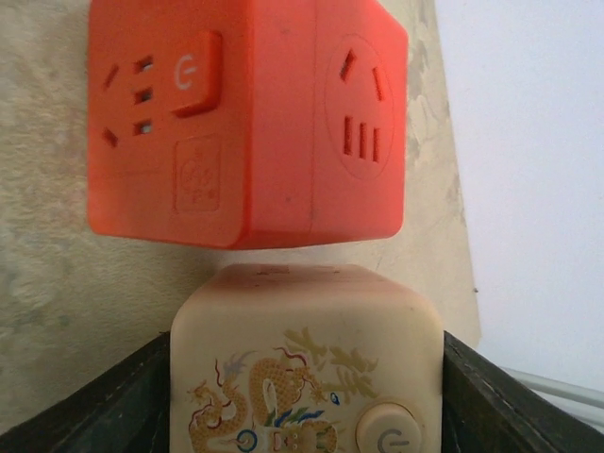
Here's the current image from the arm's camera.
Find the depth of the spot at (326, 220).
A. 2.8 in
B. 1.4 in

A

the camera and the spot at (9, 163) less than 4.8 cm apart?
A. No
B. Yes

A

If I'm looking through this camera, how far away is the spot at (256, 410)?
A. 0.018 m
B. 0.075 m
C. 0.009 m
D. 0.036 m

B

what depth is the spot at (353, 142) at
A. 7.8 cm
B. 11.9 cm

A

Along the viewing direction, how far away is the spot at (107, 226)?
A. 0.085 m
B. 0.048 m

A

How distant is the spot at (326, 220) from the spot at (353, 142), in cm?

1.9 cm

